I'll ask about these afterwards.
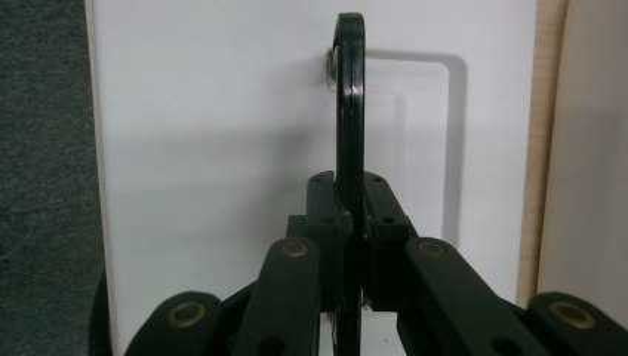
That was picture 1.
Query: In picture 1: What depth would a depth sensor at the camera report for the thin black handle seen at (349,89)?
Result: 87 mm
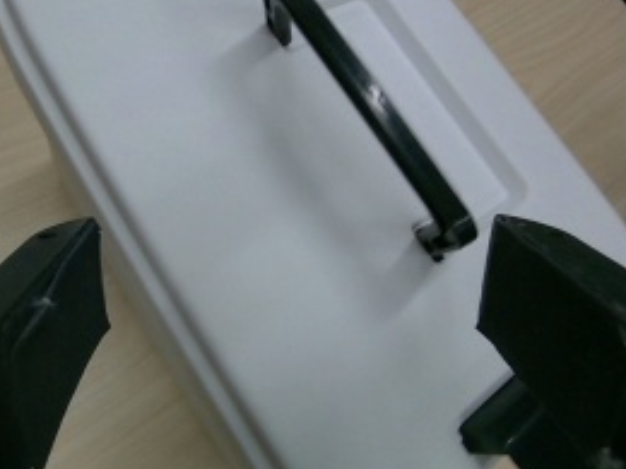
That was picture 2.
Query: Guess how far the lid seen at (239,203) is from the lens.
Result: 176 mm
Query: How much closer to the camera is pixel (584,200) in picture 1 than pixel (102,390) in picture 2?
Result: 100 mm
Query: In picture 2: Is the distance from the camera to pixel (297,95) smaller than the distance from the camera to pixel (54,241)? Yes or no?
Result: no
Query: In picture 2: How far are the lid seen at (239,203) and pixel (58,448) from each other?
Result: 169 mm
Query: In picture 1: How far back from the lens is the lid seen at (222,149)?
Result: 158 mm
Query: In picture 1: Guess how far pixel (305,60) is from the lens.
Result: 158 mm
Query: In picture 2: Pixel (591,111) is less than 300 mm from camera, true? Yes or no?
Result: no
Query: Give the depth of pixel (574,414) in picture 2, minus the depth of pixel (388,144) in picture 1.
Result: -90 mm
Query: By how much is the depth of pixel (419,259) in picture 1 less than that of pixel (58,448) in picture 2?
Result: 176 mm
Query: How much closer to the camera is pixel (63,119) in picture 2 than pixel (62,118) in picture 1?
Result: 571 mm
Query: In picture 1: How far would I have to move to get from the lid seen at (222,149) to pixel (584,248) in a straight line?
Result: 189 mm
